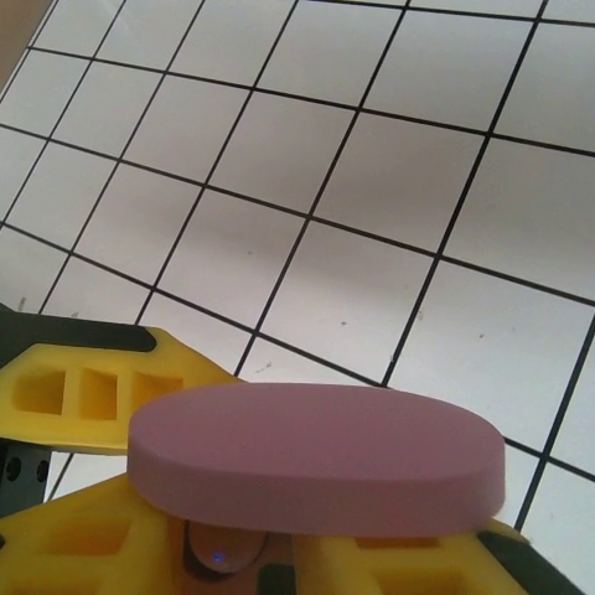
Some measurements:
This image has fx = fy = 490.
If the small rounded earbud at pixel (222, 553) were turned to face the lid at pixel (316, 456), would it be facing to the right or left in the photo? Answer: Right.
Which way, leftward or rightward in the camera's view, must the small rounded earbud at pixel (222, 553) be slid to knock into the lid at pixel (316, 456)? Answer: Rightward.
